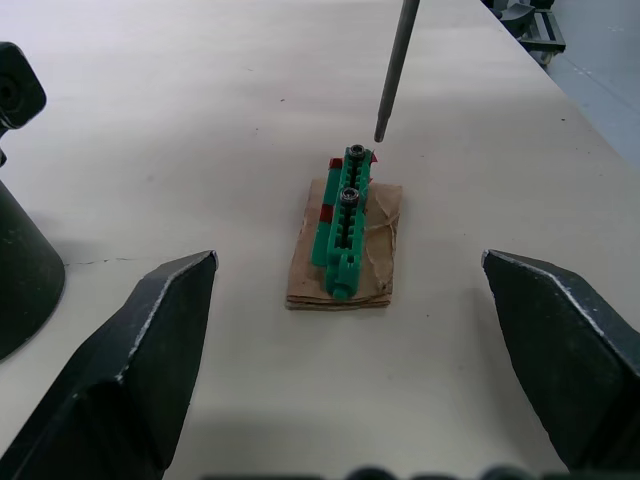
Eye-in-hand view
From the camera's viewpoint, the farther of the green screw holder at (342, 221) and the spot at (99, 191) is the spot at (99, 191).
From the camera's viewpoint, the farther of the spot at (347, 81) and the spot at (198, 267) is the spot at (347, 81).
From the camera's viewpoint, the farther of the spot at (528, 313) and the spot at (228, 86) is the spot at (228, 86).
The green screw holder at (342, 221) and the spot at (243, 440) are 2.2 inches apart.
